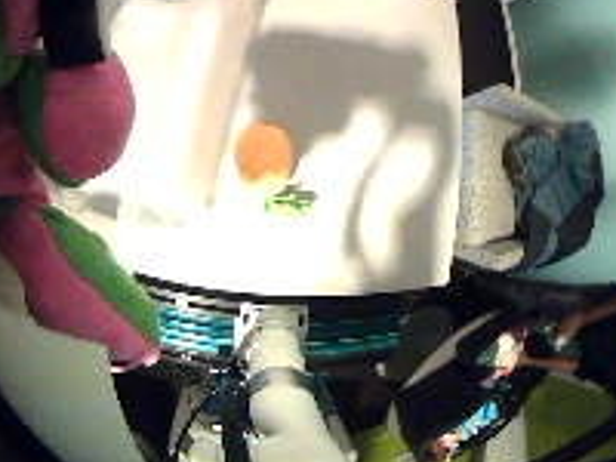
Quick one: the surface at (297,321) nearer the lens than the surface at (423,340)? Yep
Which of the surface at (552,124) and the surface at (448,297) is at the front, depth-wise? The surface at (552,124)
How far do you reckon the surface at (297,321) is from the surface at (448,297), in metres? Roughly 1.502 metres
